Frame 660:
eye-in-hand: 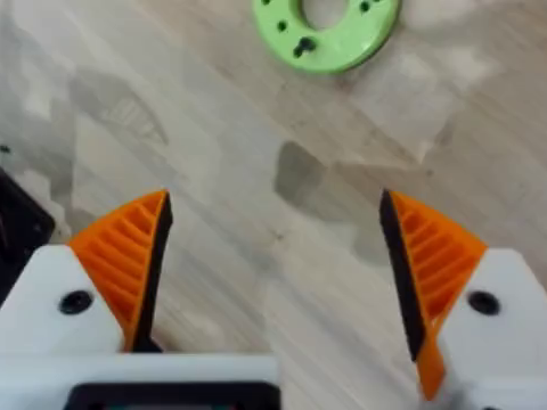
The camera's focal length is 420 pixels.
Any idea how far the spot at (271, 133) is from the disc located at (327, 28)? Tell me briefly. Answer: They're about 83 millimetres apart.
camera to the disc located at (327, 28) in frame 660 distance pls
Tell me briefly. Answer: Somewhere near 278 millimetres.
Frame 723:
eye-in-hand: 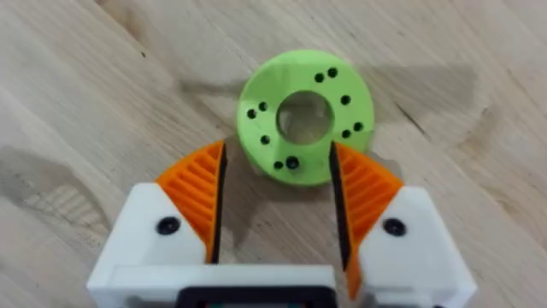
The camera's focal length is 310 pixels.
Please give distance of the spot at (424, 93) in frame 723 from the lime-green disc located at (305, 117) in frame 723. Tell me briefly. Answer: They're about 85 millimetres apart.
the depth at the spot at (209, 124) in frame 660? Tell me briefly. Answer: That's 332 millimetres.
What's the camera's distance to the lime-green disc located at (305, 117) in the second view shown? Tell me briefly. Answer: Close to 219 millimetres.
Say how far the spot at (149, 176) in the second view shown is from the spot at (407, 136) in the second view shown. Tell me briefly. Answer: It comes to 190 millimetres.
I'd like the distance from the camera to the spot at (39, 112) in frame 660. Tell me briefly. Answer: The depth is 392 millimetres.
